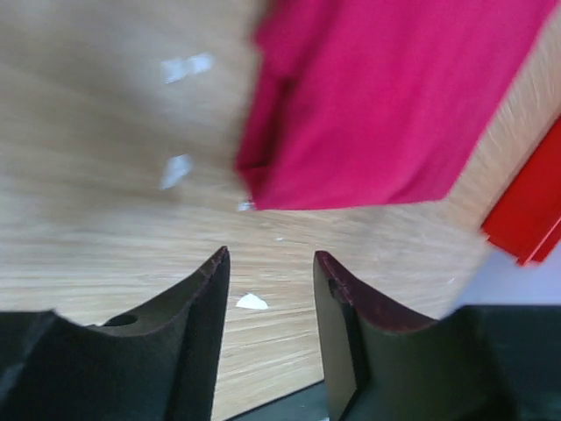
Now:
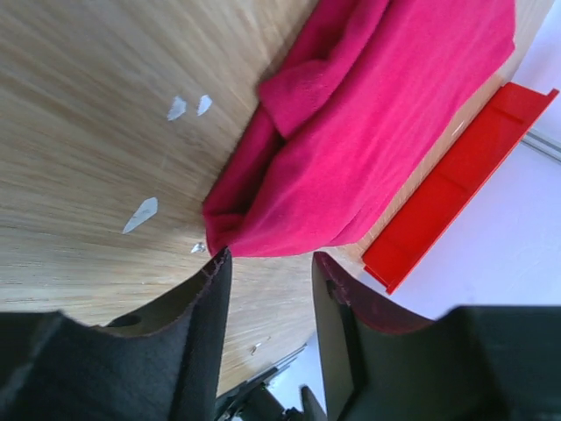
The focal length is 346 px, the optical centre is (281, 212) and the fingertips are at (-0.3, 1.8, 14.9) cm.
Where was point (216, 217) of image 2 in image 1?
[247, 172]
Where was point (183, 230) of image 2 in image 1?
[223, 188]
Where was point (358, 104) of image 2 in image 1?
[361, 29]
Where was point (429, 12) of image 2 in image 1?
out of view
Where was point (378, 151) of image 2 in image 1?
[421, 83]
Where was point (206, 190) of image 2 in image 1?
[234, 147]
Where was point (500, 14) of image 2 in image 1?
out of view
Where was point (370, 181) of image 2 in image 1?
[421, 120]
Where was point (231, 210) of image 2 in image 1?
[259, 162]
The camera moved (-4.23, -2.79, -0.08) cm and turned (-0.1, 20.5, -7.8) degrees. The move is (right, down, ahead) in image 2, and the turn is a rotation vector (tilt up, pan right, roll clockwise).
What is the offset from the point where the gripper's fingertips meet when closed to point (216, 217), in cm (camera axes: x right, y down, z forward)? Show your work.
Same point in image 1: (247, 172)
Lens distortion: small
Without the rotation = (247, 172) rotated by (0.1, -20.5, 7.8) degrees = (119, 153)
Shift in x = 119 - 216 = -97 px
Pixels from centre = 119 - 281 = -162 px
Depth = (focal length × move right - pixels from centre × move ahead) / shift = (346 × (-4.23) - (-162) × (-0.08)) / (-97) = (-1463.58 - 12.96) / (-97) = -1476.54 / (-97) = 15.2 cm
Right of the camera = (x - centre x) × depth / focal length = (216 - 281) × 15.2 / 346 = -2.9 cm
Down from the camera = (y - centre y) × depth / focal length = (217 - 212) × 15.2 / 346 = 0.2 cm
Offset = (right, down, depth) - fingertips = (-2.9, 0.2, 15.2) - (-0.3, 1.8, 14.9) = (-2.6, -1.6, 0.3) cm
Is that point where the fingertips would close? maybe
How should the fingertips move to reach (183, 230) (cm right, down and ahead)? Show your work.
Same point in image 1: (223, 188)
Lens distortion: small
Without the rotation = (223, 188) rotated by (0.1, -20.5, 7.8) degrees = (86, 166)
Shift in x = 86 - 183 = -97 px
Pixels from centre = 86 - 281 = -195 px
Depth = (focal length × move right - pixels from centre × move ahead) / shift = (346 × (-4.23) - (-195) × (-0.08)) / (-97) = (-1463.58 - 15.6) / (-97) = -1479.18 / (-97) = 15.2 cm
Right of the camera = (x - centre x) × depth / focal length = (183 - 281) × 15.2 / 346 = -4.3 cm
Down from the camera = (y - centre y) × depth / focal length = (230 - 212) × 15.2 / 346 = 0.8 cm
Offset = (right, down, depth) - fingertips = (-4.3, 0.8, 15.2) - (-0.3, 1.8, 14.9) = (-4.0, -1.0, 0.3) cm
Is that point where the fingertips would close? maybe
